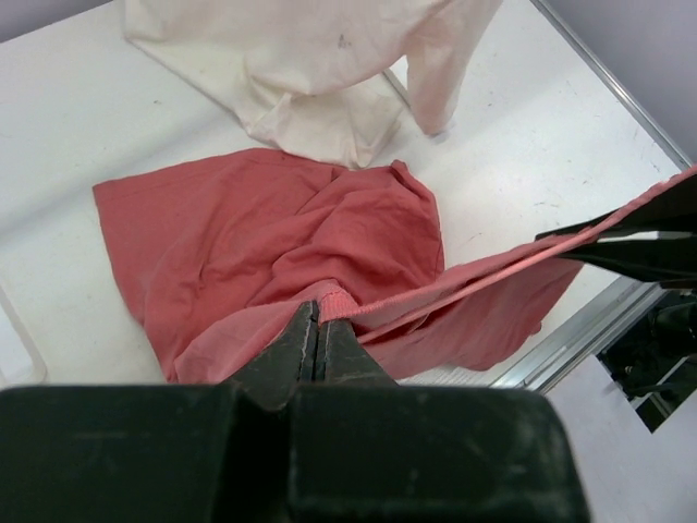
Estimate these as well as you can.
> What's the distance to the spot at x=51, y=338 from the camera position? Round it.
0.46 m
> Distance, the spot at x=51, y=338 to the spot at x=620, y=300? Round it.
0.70 m
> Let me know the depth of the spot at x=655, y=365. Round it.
0.54 m
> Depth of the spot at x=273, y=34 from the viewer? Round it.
0.52 m
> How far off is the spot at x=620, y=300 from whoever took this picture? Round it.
0.57 m
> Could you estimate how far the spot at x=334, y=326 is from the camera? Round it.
0.12 m
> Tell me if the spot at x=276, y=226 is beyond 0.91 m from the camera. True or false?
False
